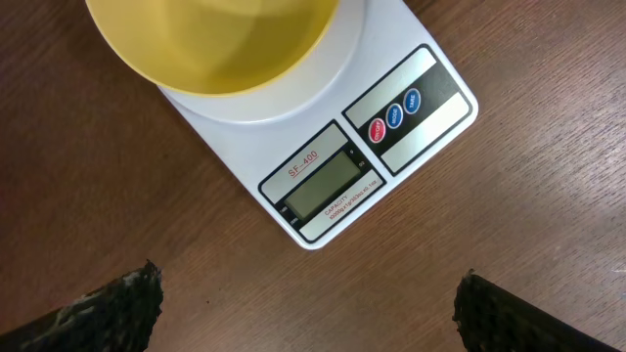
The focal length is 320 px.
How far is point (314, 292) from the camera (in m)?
0.240
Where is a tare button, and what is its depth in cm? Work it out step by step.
Pixel: (394, 111)
Edges: (394, 104), (394, 128)
Apparent span = 128 - 104 = 24 px
True span ~ 1.6 cm
Distance from the camera = focal length * true span / apparent span = 320 * 1.6 / 24 = 21.3 cm
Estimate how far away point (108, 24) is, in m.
0.144
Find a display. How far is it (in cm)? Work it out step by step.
Pixel: (335, 174)
Edges: (292, 210), (351, 161)
Apparent span = sqrt((351 - 292)**2 + (210 - 161)**2) = 77 px
True span ~ 5.2 cm
Distance from the camera = focal length * true span / apparent span = 320 * 5.2 / 77 = 21.6 cm
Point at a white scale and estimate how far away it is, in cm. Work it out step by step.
Pixel: (320, 138)
Edges: (233, 175), (419, 21)
Apparent span = sqrt((419 - 233)**2 + (175 - 21)**2) = 241 px
True span ~ 15.2 cm
Distance from the camera = focal length * true span / apparent span = 320 * 15.2 / 241 = 20.2 cm
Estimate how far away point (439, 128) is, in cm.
20.7
